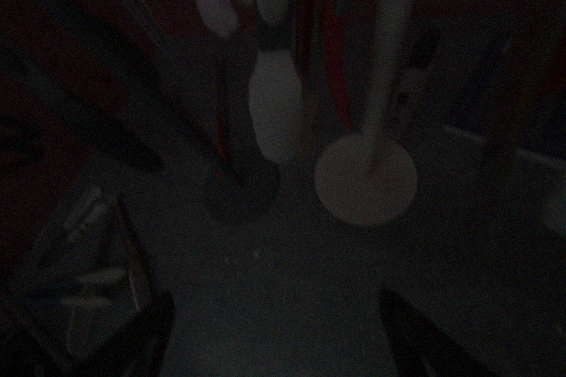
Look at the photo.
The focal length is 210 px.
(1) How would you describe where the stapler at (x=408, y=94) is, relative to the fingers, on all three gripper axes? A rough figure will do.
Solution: 19 centimetres to the right, 6 centimetres up and 26 centimetres forward.
